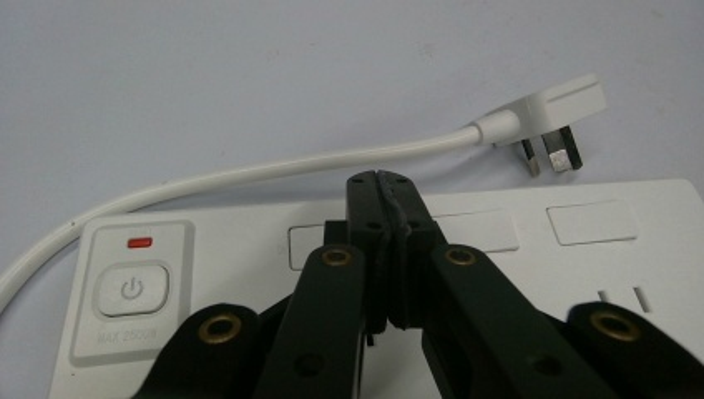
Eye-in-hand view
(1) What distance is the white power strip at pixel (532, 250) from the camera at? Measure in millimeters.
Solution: 116 millimeters
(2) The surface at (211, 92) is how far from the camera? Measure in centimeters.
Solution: 17 centimeters
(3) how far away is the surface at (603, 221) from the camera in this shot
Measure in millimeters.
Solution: 123 millimeters
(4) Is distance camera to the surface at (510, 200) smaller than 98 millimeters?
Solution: no
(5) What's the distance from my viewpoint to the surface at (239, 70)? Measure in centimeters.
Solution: 17 centimeters
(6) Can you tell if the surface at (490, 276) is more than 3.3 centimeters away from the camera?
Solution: yes
